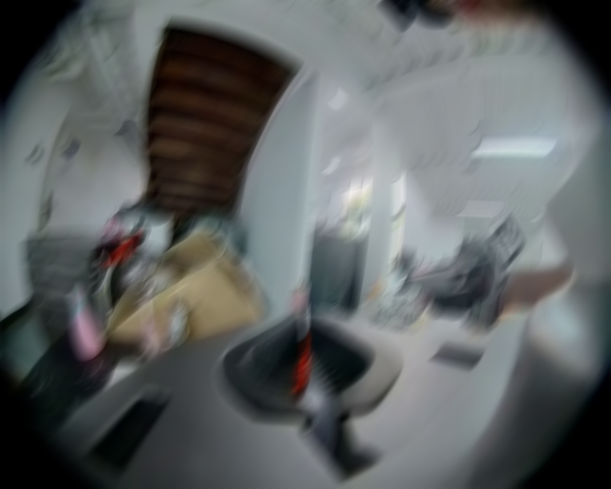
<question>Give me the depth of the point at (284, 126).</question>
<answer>124 cm</answer>
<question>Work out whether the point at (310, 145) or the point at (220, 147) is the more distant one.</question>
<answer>The point at (220, 147)</answer>
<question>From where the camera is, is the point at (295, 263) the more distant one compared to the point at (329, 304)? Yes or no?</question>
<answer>No</answer>
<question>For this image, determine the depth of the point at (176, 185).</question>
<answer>155 cm</answer>
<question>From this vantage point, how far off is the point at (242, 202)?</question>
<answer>220 cm</answer>
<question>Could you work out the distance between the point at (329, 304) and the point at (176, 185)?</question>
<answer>245 cm</answer>
